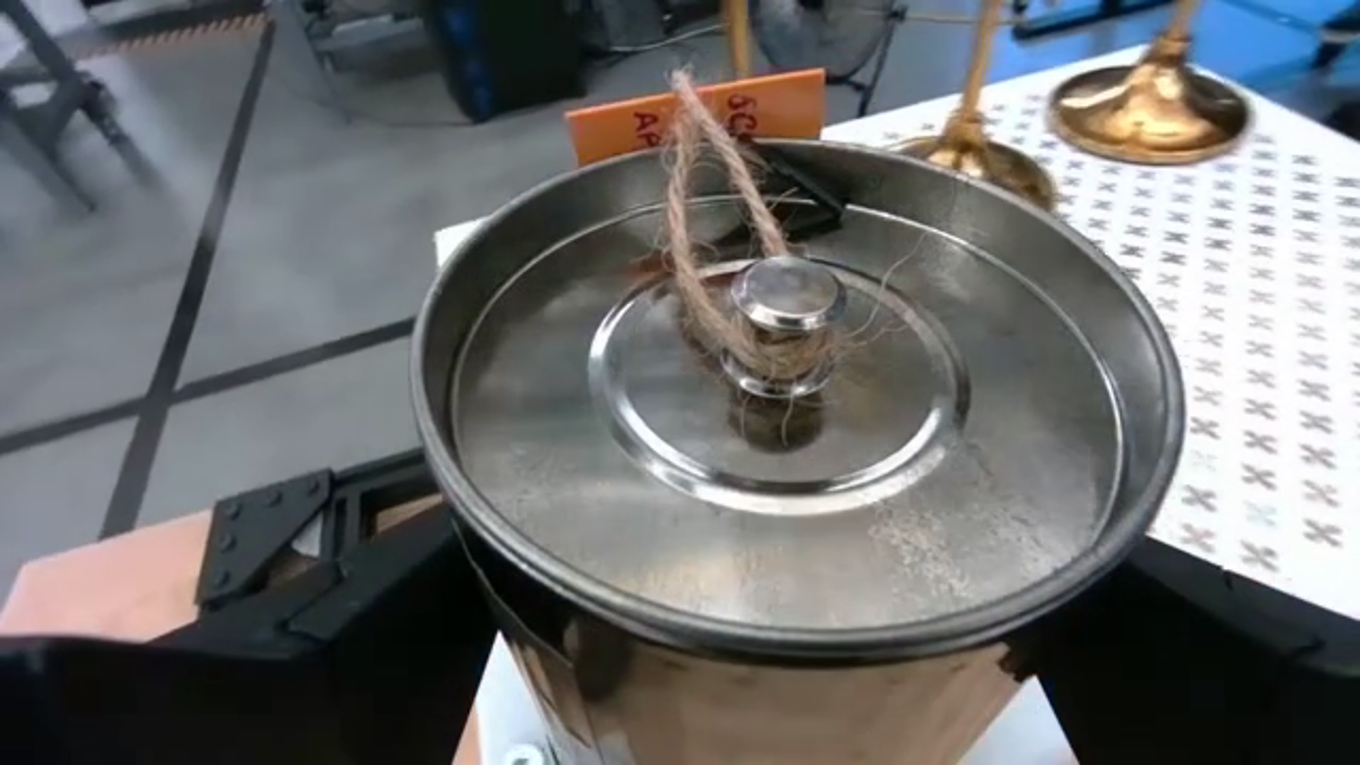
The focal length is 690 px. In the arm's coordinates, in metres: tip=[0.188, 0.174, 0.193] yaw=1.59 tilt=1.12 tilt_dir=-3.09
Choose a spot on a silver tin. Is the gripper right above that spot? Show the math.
Silver tin: at (791, 434)
Where the gripper would land: (749, 509)
Error right in the image ≈ 0.005 m
Error up in the image ≈ -0.004 m
Image right, in the arm's axes = (cos(yaw), sin(yaw)) = (cos(1.59), sin(1.59)) = (-0.019, 1.000)
Image up, in the arm's axes = (-sin(yaw), cos(yaw)) = (-1.000, -0.019)
Move = error right × image right + error up × image up = 0.005 × (-0.019, 1.000) + (-0.004) × (-1.000, -0.019) = (0.004, 0.005) m
Target = tip + move = (0.188, 0.174) + (0.004, 0.005) = (0.192, 0.179) m
Distance to move = √(0.004² + 0.005²) = 0.006 m
Lined up (within 0.02 m)? 0.006 < 0.02, so yes
